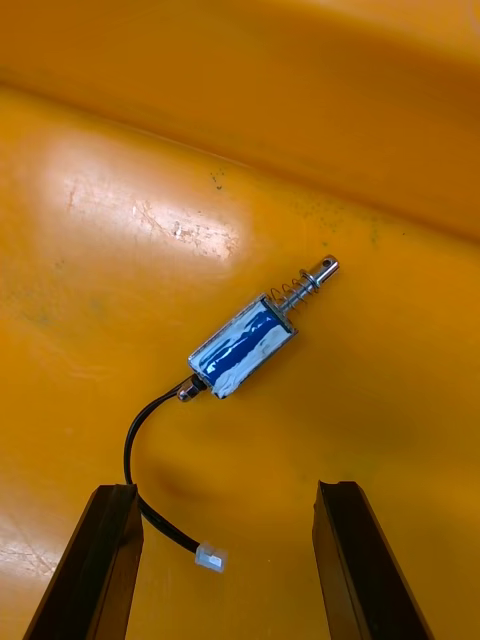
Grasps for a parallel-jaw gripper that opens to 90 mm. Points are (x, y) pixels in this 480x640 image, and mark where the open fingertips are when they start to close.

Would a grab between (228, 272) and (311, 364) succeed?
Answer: Yes

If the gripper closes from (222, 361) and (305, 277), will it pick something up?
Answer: No

